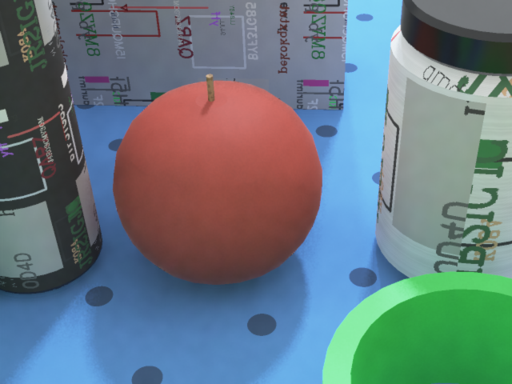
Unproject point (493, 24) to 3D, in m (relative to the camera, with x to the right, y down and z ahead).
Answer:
(0.075, -0.053, 0.239)

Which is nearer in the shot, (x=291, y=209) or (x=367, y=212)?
(x=291, y=209)

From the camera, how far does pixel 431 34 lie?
0.246 meters

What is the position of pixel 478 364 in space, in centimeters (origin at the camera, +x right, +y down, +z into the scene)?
(7.7, 6.0, 26.3)

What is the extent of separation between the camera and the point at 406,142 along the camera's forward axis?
0.274 m

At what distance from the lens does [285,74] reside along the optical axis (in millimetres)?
406

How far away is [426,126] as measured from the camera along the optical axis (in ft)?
0.859

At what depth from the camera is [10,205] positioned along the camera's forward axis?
28.1 cm

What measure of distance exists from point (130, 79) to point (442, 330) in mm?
235

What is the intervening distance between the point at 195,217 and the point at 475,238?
0.340 feet

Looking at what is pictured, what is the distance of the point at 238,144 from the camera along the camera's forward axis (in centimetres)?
26.9

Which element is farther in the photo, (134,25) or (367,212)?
(134,25)

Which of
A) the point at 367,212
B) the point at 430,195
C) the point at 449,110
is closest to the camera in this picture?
the point at 449,110

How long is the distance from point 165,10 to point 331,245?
0.152m

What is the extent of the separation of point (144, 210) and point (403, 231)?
0.331 ft

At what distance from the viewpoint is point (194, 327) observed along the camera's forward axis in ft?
0.976

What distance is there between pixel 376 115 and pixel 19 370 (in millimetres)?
228

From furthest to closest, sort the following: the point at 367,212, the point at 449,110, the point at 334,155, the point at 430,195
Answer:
the point at 334,155 → the point at 367,212 → the point at 430,195 → the point at 449,110

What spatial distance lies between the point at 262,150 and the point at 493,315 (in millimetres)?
96

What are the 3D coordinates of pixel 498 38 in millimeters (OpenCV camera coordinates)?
(75, -47, 234)

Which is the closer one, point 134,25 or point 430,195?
point 430,195

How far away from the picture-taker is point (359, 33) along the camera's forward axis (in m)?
0.489

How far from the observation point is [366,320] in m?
0.234
